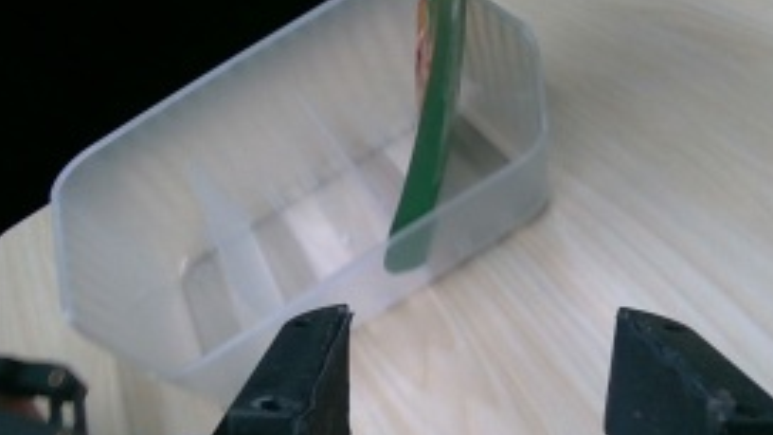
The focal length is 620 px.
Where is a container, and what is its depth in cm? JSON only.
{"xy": [225, 203], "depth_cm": 38.6}
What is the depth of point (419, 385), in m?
0.297
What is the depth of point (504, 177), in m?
0.288
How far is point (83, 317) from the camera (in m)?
0.268
